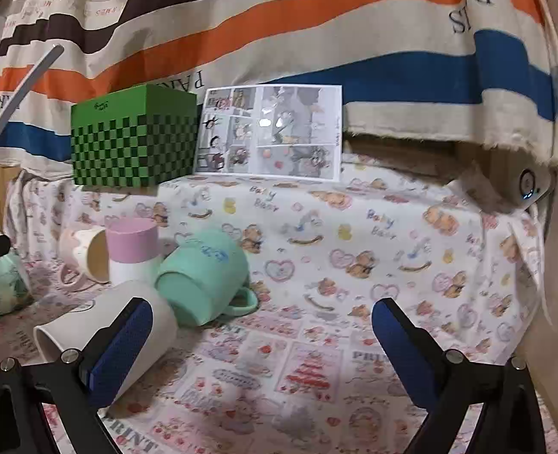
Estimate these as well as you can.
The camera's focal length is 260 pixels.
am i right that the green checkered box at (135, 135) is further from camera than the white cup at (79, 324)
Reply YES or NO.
YES

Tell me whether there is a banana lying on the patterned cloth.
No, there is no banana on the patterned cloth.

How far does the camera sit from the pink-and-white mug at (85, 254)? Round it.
29 cm

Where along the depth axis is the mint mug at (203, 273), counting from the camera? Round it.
25 cm

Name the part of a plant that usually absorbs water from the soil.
The roots

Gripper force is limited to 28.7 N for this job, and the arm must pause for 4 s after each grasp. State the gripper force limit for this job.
28.7 N

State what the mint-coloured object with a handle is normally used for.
It is normally used for holding drinks.

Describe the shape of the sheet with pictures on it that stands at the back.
The sheet is rectangular.

